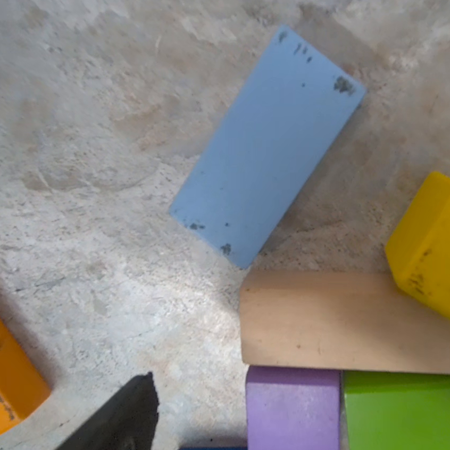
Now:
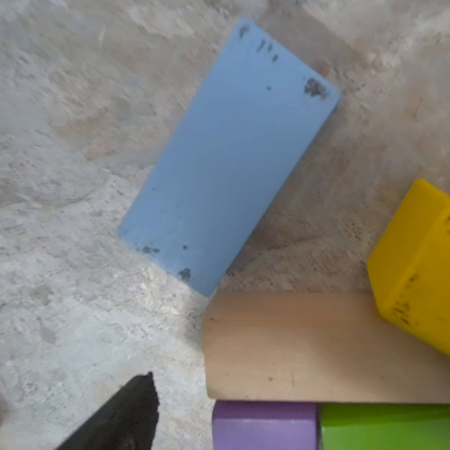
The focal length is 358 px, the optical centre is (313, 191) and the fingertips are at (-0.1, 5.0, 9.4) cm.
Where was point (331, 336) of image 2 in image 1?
[354, 308]
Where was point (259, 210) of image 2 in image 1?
[290, 196]
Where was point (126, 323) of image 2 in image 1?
[169, 297]
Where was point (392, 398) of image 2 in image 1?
[409, 367]
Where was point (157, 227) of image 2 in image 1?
[203, 207]
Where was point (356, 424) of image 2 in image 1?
[376, 391]
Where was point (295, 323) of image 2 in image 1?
[321, 295]
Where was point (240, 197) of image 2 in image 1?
[275, 180]
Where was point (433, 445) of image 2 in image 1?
[449, 414]
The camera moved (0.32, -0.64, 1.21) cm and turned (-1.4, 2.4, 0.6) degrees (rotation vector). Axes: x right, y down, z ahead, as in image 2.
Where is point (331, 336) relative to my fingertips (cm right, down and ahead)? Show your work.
Match in image 1: (354, 308)
Lens distortion: small
With the camera's turn undone = (354, 308) rotated by (1.4, -2.4, -0.6) degrees = (340, 298)
Disparity in y = 298 - 336 = -38 px
Pixels from centre = 298 - 191 = 107 px
Depth = (focal length * move down - pixels from centre * move ahead) / disparity = (358 * (-0.64) - 107 * 1.21) / (-38) = (-229.12 - 129.47) / (-38) = -358.59 / (-38) = 9.4 cm
Right of the camera ~ 0.5 cm
Down from the camera ~ 3.5 cm
Offset = (right, down, depth) - fingertips = (0.5, 3.5, 9.4) - (-0.1, 5.0, 9.4) = (0.6, -1.5, 0.0) cm
Between the fingers? maybe
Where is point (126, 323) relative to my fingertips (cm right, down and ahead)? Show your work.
Match in image 1: (169, 297)
Lens distortion: small
With the camera's turn undone = (169, 297) rotated by (1.4, -2.4, -0.6) degrees = (153, 291)
Disparity in y = 291 - 323 = -32 px
Pixels from centre = 291 - 191 = 100 px
Depth = (focal length * move down - pixels from centre * move ahead) / disparity = (358 * (-0.64) - 100 * 1.21) / (-32) = (-229.12 - 121) / (-32) = -350.12 / (-32) = 10.9 cm
Right of the camera ~ -5.6 cm
Down from the camera ~ 3.7 cm
Offset = (right, down, depth) - fingertips = (-5.6, 3.7, 10.9) - (-0.1, 5.0, 9.4) = (-5.5, -1.3, 1.5) cm
Between the fingers? no
